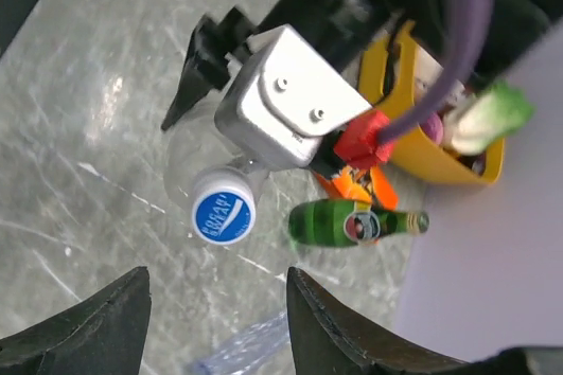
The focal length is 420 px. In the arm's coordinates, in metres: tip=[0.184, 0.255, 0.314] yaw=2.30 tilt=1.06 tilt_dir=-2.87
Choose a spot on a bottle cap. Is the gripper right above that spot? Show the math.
Bottle cap: pixel (225, 208)
Where the gripper would land: (29, 251)
Gap right in the picture: about 0.025 m
Gap up in the picture: about 0.027 m
Picture right, in the arm's axes = (cos(yaw), sin(yaw)) = (cos(2.30), sin(2.30)) = (-0.666, 0.746)
Picture up, in the arm's axes = (-sin(yaw), cos(yaw)) = (-0.746, -0.666)
Move = gap right * picture right + gap up * picture up = 0.025 * (-0.666, 0.746) + 0.027 * (-0.746, -0.666) = (-0.037, 0.001) m
Goal = tip + move = (0.184, 0.255) + (-0.037, 0.001) = (0.147, 0.256) m
Length of the move = sqrt((-0.037)^2 + 0.001^2) = 0.037 m
Lined up (within 0.02 m)? 0.037 >= 0.02, so no
